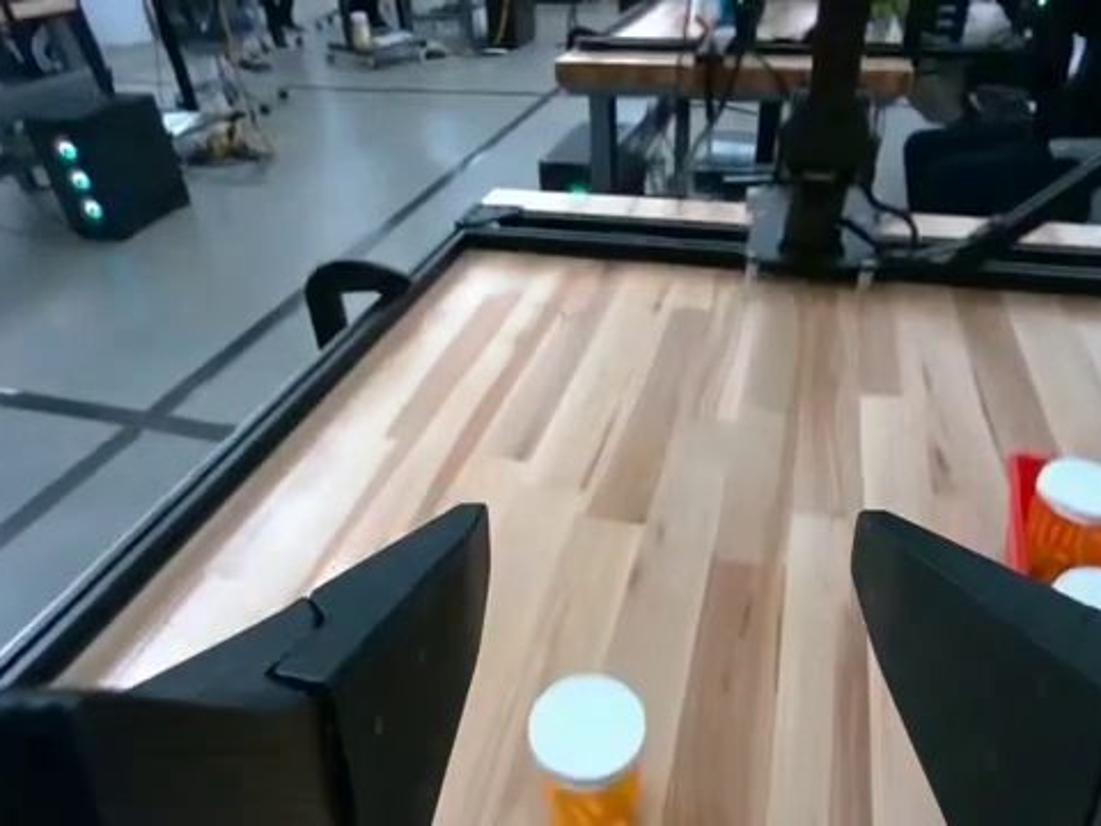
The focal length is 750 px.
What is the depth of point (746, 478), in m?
0.493
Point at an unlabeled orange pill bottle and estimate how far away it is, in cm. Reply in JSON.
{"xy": [1086, 496], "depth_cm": 37.0}
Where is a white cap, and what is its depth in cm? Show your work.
Location: (588, 719)
Edge pixels: (528, 731), (645, 731)
Apparent size = 645 − 528 = 117 px
Physical size ≈ 4.4 cm
Distance = focal length × physical size ÷ apparent size = 750 × 4.4 ÷ 117 = 28.2 cm
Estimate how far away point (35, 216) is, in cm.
324.4
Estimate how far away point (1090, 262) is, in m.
0.718
